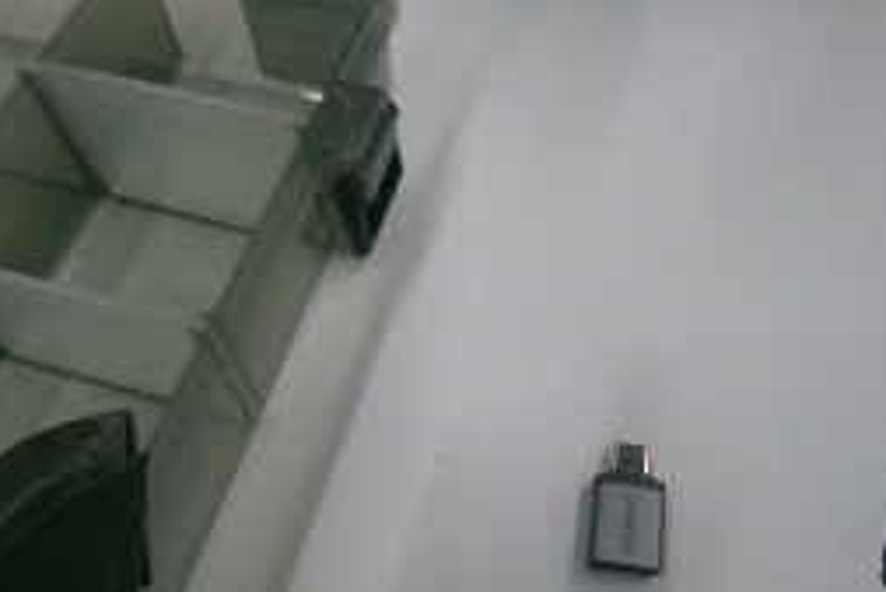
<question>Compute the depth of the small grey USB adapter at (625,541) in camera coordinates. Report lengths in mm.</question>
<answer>149 millimetres</answer>
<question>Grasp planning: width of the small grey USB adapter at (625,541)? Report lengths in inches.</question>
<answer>0.6 inches</answer>
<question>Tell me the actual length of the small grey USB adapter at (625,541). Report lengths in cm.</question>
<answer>2.6 centimetres</answer>
